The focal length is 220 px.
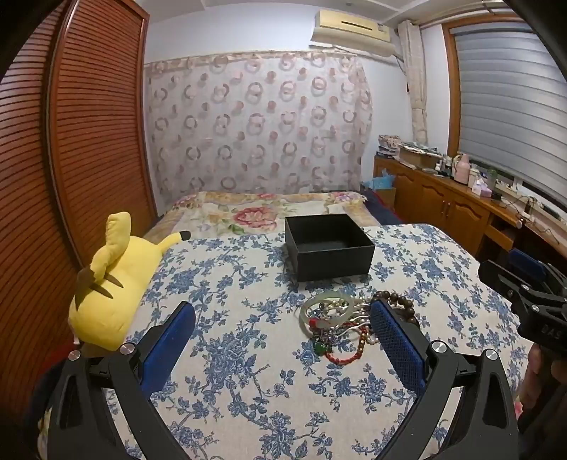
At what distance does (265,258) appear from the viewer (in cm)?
39.9

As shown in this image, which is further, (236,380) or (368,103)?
(368,103)

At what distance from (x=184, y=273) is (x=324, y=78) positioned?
224.2cm

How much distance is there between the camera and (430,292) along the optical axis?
0.301m

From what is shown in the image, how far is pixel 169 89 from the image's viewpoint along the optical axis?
5.082 feet

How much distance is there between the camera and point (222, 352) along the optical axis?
22.9 cm

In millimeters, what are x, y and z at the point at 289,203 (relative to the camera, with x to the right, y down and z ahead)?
(39, -241, 1411)

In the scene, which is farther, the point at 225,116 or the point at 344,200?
the point at 225,116

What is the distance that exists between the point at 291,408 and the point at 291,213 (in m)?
1.164

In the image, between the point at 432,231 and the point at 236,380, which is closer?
the point at 236,380

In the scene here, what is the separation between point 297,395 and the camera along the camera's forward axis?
18.3 cm

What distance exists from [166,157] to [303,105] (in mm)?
1474

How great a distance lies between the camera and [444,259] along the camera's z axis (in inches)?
14.79

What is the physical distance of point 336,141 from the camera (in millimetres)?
2040

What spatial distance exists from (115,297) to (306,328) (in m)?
0.475

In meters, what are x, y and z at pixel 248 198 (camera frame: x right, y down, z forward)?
(-0.244, -0.295, 1.491)

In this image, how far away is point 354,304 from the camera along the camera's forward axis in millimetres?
278

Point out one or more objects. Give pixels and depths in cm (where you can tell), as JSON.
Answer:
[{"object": "red bead bracelet", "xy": [340, 357]}, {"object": "yellow plush toy", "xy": [110, 283], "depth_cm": 43.4}, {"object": "wooden wardrobe", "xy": [71, 124]}, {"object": "floral cover", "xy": [269, 211], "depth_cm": 132.1}, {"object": "pale jade bangle", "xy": [328, 306]}]
